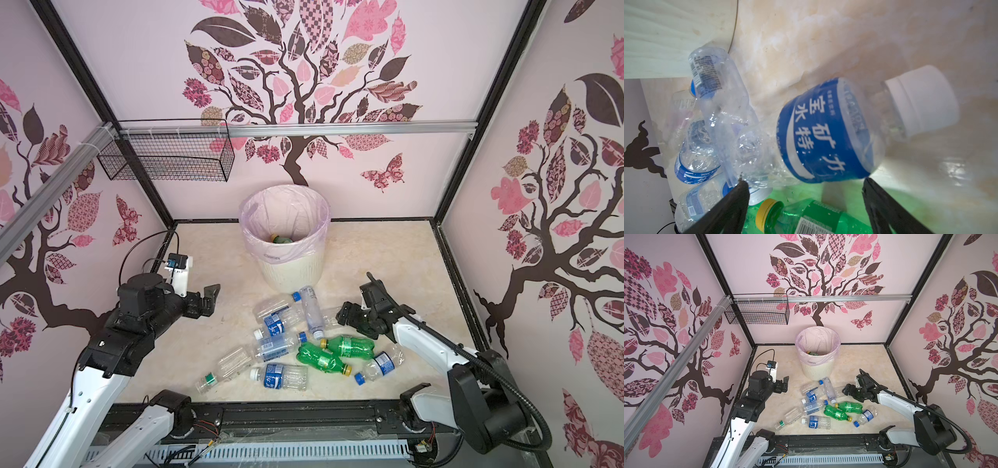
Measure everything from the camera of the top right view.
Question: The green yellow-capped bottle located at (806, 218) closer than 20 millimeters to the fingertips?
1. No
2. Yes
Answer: 1

